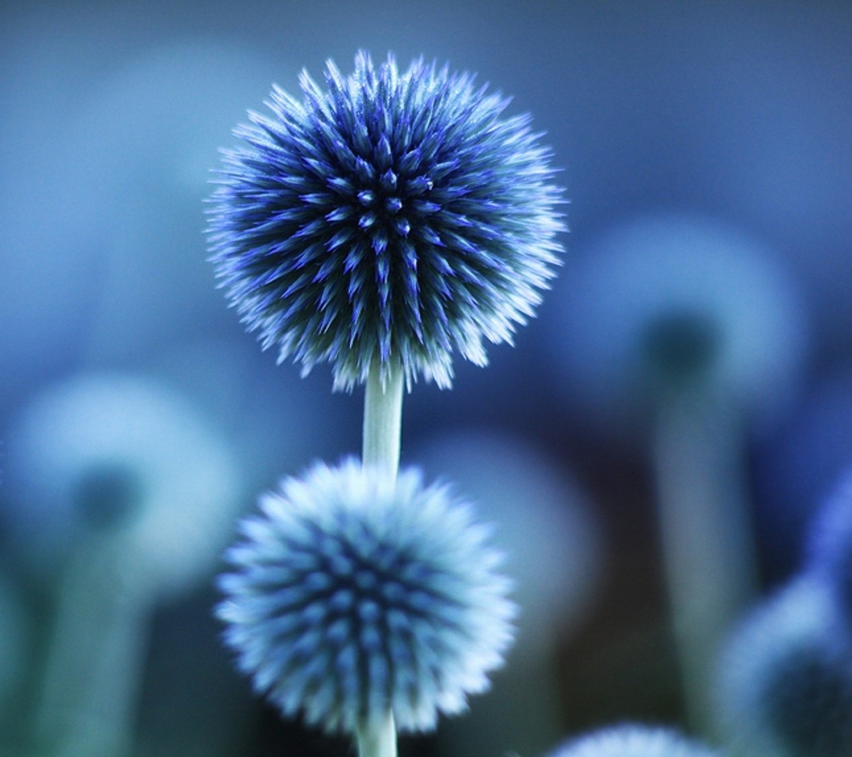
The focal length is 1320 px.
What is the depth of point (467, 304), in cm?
15.3
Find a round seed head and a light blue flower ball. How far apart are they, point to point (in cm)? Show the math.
Round seed head: at (386, 221), depth ≈ 14.8 cm
Light blue flower ball: at (366, 600), depth ≈ 13.6 cm
Gap in the image plane ≈ 4.1 cm
Depth gap = 14.8 − 13.6 = 1.2 cm
Straight-line distance = √(gap in the image plane² + depth gap²) = √(4.1² + 1.2²) = 4.3 cm
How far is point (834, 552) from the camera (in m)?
0.154
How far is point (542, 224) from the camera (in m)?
0.158
